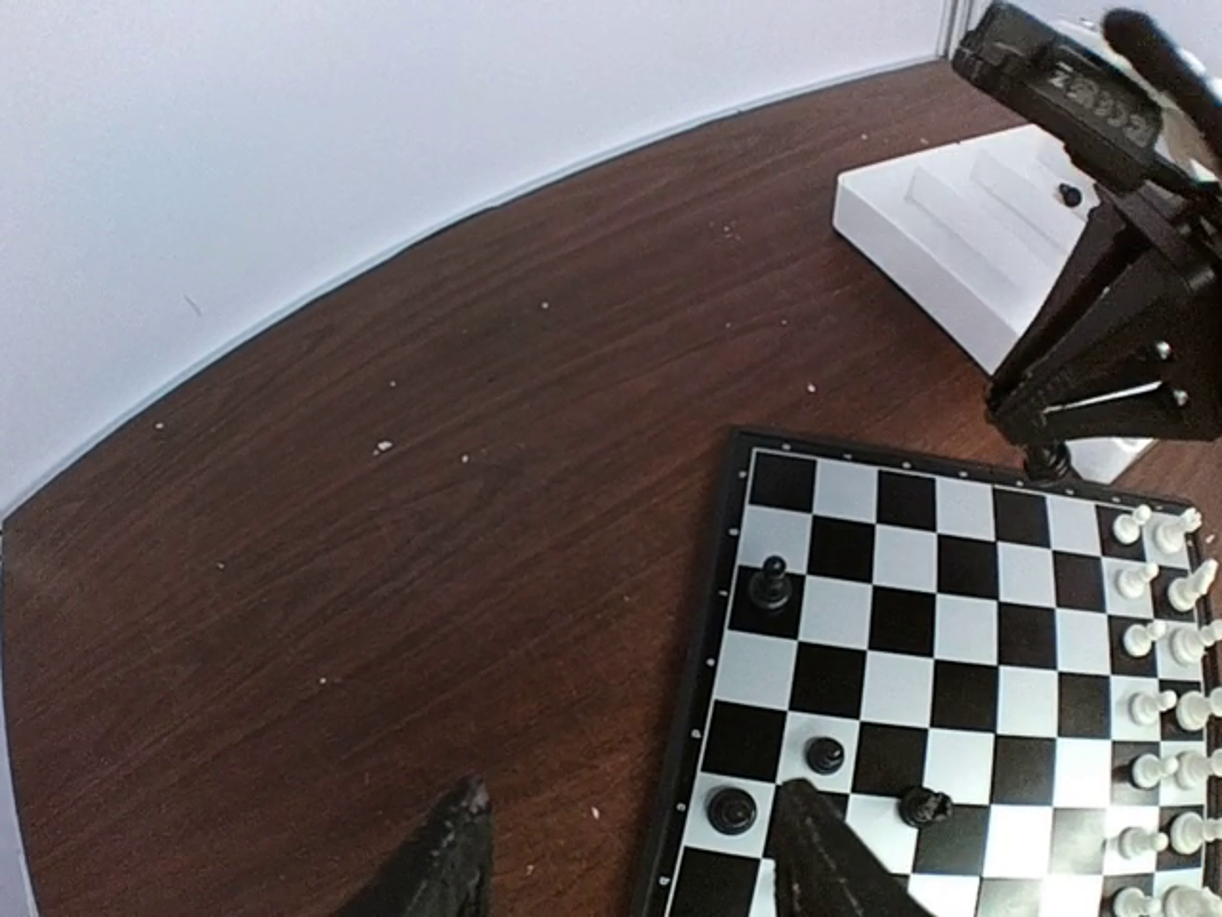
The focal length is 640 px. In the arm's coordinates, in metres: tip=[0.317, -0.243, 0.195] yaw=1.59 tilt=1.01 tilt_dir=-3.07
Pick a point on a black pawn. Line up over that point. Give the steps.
Black pawn: at (770, 587)
Spot straight below the gripper: (669, 836)
Offset right in the image ≈ 0.046 m
Offset up in the image ≈ 0.104 m
Image right, in the arm's axes = (cos(yaw), sin(yaw)) = (cos(1.59), sin(1.59)) = (-0.019, 1.000)
Image up, in the arm's axes = (-sin(yaw), cos(yaw)) = (-1.000, -0.019)
Move = offset right × image right + offset up × image up = 0.046 × (-0.019, 1.000) + 0.104 × (-1.000, -0.019) = (-0.105, 0.044) m
Goal = tip + move = (0.317, -0.243) + (-0.105, 0.044) = (0.212, -0.199) m
Distance to move = √((-0.105)² + 0.044²) = 0.114 m
Lined up before the move (within 0.02 m)? 0.114 ≥ 0.02, so no
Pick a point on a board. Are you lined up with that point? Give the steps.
Board: at (944, 640)
Spot straight below the gripper: (669, 836)
Offset right in the image ≈ 0.125 m
Offset up in the image ≈ 0.076 m
Image right, in the arm's axes = (cos(yaw), sin(yaw)) = (cos(1.59), sin(1.59)) = (-0.019, 1.000)
Image up, in the arm's axes = (-sin(yaw), cos(yaw)) = (-1.000, -0.019)
Move = offset right × image right + offset up × image up = 0.125 × (-0.019, 1.000) + 0.076 × (-1.000, -0.019) = (-0.078, 0.124) m
Goal = tip + move = (0.317, -0.243) + (-0.078, 0.124) = (0.239, -0.119) m
Distance to move = √((-0.078)² + 0.124²) = 0.146 m
Lined up (within 0.02 m)? 0.146 ≥ 0.02, so no
